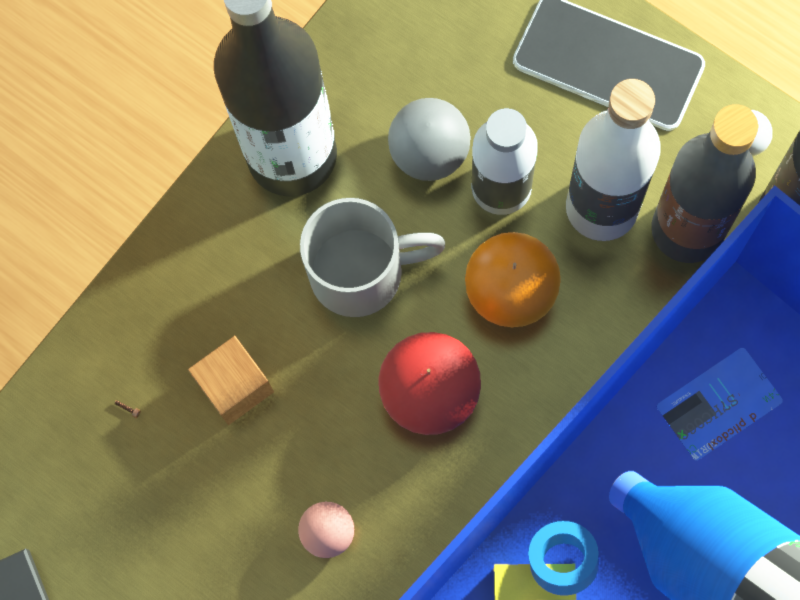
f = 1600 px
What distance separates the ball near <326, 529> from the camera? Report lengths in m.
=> Roughly 1.21 m from the viewpoint.
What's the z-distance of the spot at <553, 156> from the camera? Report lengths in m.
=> The depth is 1.32 m.
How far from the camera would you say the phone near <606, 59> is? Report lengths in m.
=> Roughly 1.33 m from the viewpoint.
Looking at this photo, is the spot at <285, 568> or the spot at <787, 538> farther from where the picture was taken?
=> The spot at <285, 568>, I'd say.
